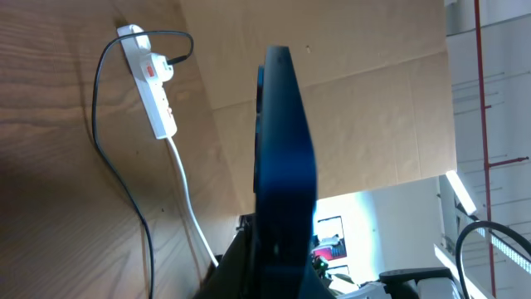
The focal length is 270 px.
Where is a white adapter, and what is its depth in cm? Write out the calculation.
Pixel: (152, 71)
Opposite edges: (139, 36), (175, 132)
Span in pixels = √((175 − 139)² + (132 − 36)²) = 103 px
True span ≈ 18.5 cm
Depth = focal length × true span / span in pixels = 270 × 18.5 / 103 = 48.5 cm
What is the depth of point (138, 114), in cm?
47.2
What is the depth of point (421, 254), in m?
3.458
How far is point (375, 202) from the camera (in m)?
3.364
